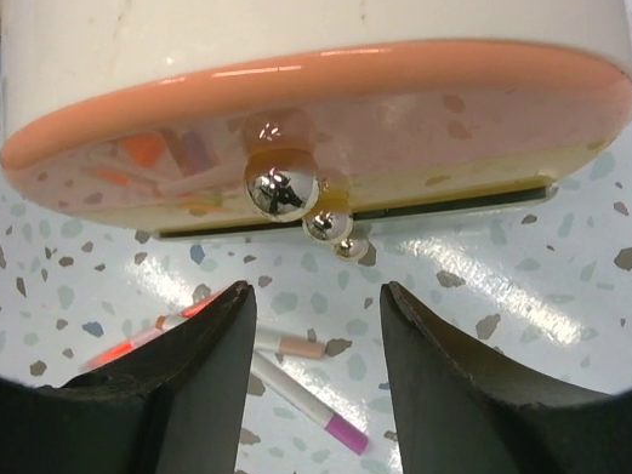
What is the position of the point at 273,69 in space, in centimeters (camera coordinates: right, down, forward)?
(-0.9, -3.5, 9.8)

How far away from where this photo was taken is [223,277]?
0.36m

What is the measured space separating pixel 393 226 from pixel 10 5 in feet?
0.85

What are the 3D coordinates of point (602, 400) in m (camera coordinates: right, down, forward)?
(0.024, 0.014, 0.040)

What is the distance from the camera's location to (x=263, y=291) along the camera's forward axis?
358mm

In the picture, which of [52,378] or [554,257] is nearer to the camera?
[554,257]

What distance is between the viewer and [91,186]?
0.16 metres

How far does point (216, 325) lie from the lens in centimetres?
10.5

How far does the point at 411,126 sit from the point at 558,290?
0.24 m

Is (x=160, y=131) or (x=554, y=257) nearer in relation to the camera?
(x=160, y=131)

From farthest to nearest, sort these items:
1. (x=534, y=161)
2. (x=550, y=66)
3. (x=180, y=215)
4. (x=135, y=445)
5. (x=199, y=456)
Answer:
1. (x=180, y=215)
2. (x=534, y=161)
3. (x=550, y=66)
4. (x=199, y=456)
5. (x=135, y=445)

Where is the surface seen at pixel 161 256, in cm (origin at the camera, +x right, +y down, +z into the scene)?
(-12.2, 1.5, 37.8)

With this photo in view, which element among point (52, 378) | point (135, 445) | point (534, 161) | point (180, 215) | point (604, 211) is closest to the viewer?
point (135, 445)

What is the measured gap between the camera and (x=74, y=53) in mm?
112

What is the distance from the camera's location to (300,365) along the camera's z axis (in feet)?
1.15

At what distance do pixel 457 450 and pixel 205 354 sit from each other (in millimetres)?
47

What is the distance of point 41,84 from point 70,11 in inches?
0.75

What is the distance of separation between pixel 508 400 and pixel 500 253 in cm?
28.5

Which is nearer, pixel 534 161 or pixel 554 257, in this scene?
pixel 534 161

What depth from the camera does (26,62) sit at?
0.404 feet

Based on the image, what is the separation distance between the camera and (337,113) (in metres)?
0.12

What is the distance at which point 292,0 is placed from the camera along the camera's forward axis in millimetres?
98

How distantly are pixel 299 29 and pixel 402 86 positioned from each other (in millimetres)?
26
